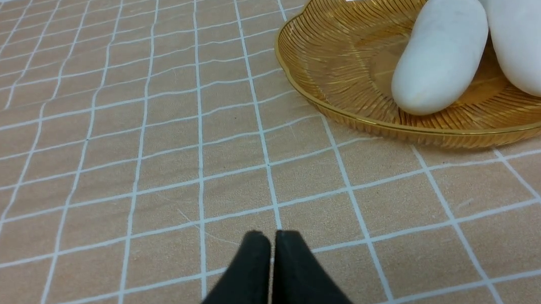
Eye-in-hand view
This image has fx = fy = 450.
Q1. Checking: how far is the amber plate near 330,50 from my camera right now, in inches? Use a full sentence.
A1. The distance between the lens and the amber plate near 330,50 is 15.8 inches.

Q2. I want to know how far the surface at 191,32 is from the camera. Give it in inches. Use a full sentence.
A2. The distance between the lens and the surface at 191,32 is 19.2 inches.

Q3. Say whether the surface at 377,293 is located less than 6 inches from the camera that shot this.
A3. no

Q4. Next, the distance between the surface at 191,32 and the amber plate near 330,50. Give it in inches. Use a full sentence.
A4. Measured point to point, the surface at 191,32 and the amber plate near 330,50 are 6.6 inches apart.

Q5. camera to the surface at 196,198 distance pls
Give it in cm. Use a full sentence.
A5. Looking through the camera, the surface at 196,198 is about 30.5 centimetres away.

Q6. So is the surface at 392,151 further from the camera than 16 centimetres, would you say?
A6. yes

